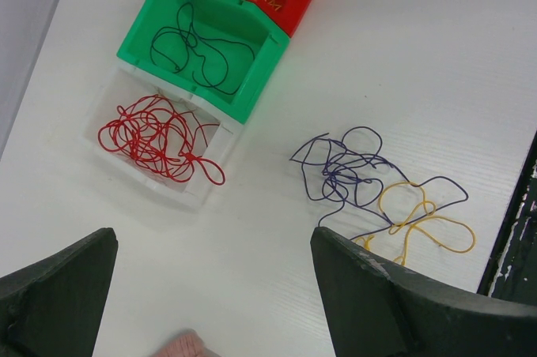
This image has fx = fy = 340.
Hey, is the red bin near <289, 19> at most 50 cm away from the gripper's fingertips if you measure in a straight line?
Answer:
Yes
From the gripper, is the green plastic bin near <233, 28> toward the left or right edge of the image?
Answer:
Right
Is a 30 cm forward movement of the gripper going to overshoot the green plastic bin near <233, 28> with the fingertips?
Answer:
No
